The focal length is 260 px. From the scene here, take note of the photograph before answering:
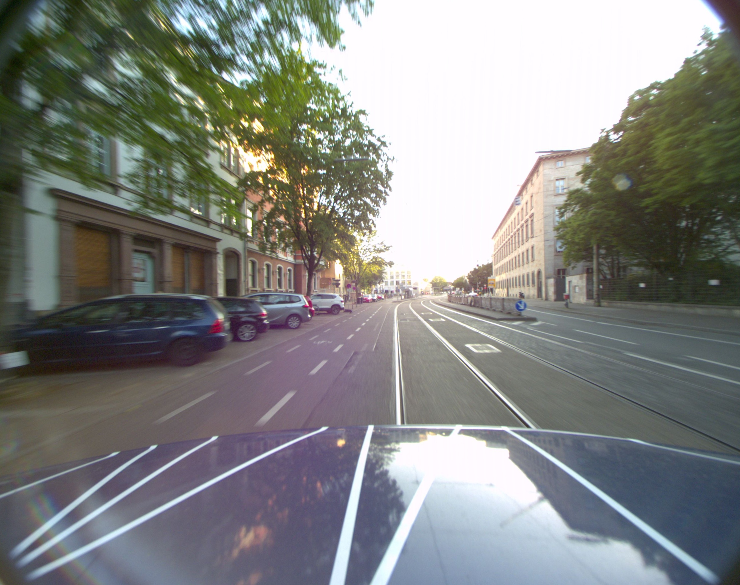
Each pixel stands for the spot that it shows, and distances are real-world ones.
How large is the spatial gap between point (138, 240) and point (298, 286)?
16659 mm

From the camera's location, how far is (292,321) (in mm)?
11690

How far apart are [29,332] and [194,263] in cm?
1035

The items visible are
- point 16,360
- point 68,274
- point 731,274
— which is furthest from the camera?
point 731,274

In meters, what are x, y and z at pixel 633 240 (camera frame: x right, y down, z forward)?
(16.60, -3.43, 16.43)

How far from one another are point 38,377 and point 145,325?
1.95 meters

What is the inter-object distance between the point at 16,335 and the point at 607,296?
34.8 metres

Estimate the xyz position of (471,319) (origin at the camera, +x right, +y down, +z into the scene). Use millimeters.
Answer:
(5836, 1421, 15171)

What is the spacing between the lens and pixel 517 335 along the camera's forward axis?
9.67 m

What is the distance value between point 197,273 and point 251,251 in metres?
5.17

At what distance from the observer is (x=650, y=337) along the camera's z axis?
9.59 meters

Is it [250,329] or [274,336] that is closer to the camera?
[250,329]

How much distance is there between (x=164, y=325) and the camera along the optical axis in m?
5.51

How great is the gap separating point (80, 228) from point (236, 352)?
23.7ft

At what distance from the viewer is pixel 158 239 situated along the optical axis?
11.5 m

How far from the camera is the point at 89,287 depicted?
365 inches

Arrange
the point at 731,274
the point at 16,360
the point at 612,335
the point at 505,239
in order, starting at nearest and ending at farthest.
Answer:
1. the point at 16,360
2. the point at 612,335
3. the point at 731,274
4. the point at 505,239

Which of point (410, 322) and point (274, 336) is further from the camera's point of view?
point (410, 322)

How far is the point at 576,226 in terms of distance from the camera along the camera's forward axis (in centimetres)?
1701

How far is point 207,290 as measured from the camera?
48.7 ft

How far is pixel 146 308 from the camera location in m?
5.48

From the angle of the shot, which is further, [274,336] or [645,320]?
[645,320]

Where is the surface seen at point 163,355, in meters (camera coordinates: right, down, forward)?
(-4.46, 1.29, 5.58)
